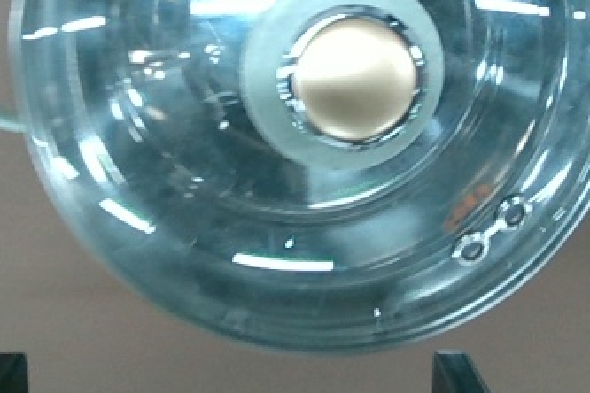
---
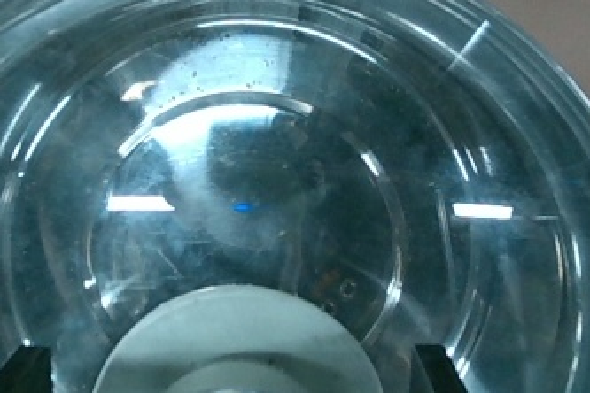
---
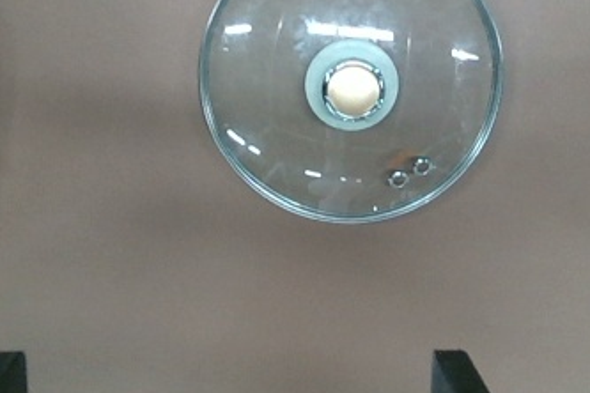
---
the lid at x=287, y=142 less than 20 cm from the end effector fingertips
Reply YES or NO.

NO

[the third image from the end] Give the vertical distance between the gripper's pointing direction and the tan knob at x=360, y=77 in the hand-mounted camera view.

6.7 cm up

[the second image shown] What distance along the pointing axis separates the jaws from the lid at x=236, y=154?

3.8 cm

